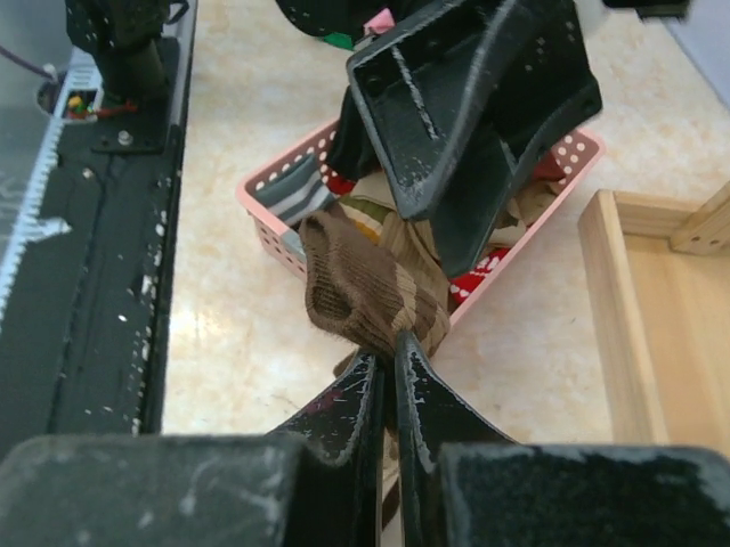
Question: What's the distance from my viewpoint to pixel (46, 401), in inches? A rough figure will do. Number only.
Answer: 15

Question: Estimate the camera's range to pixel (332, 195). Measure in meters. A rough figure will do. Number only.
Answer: 0.47

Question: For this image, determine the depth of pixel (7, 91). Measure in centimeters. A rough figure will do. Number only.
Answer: 57

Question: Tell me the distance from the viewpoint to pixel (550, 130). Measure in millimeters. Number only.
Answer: 229

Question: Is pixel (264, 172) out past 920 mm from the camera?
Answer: no

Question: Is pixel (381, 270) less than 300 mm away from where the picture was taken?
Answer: yes

